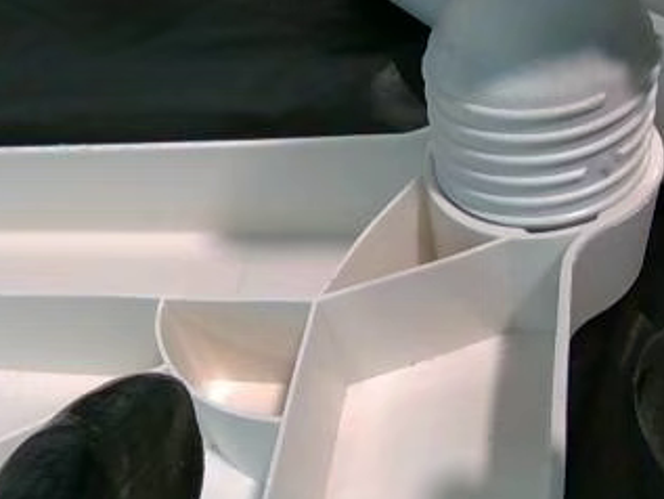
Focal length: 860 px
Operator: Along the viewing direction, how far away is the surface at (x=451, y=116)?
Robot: around 17.5 centimetres
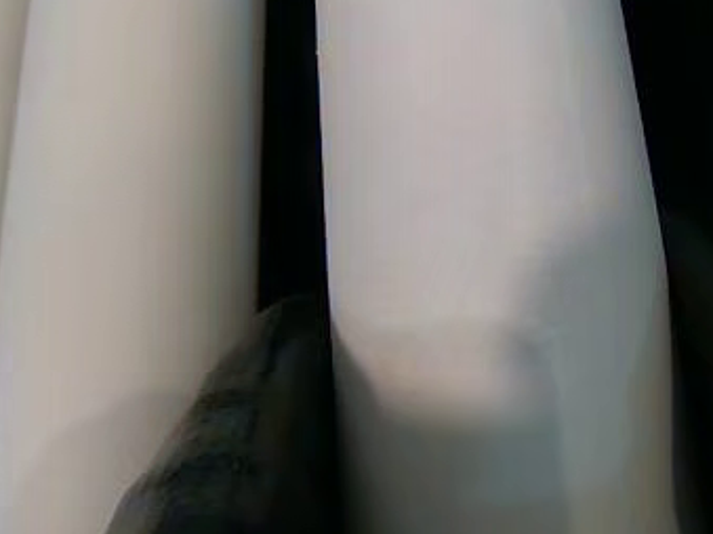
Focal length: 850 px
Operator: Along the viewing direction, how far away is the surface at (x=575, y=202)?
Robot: around 8.1 centimetres
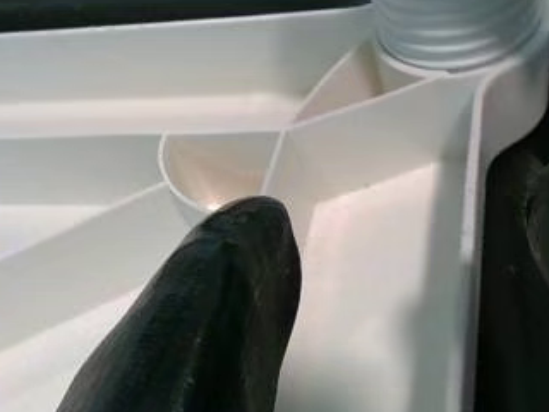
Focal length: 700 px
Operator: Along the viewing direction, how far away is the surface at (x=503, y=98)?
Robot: around 17.9 centimetres
